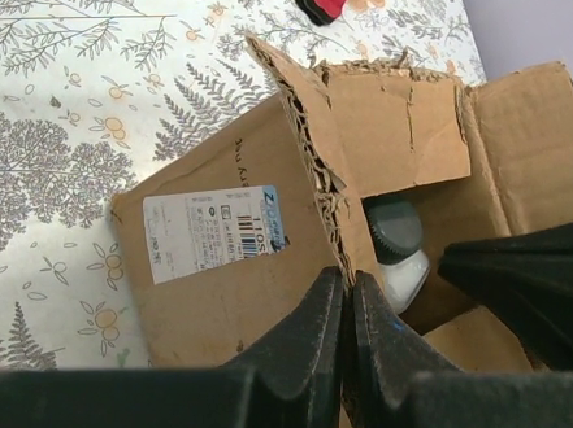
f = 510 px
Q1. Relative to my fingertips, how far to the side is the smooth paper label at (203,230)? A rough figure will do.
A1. left: 3 inches

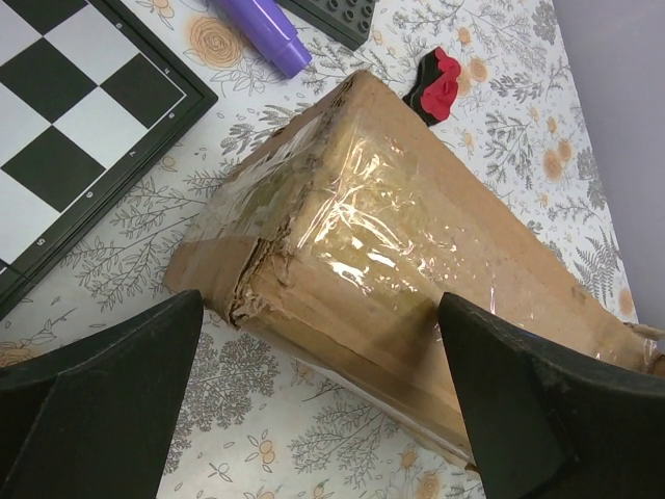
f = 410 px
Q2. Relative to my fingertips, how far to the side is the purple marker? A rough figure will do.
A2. left: 2 inches

